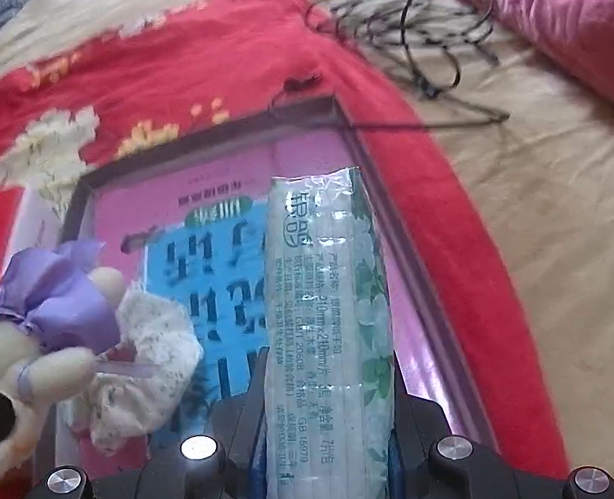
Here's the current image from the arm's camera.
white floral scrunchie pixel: (143, 365)
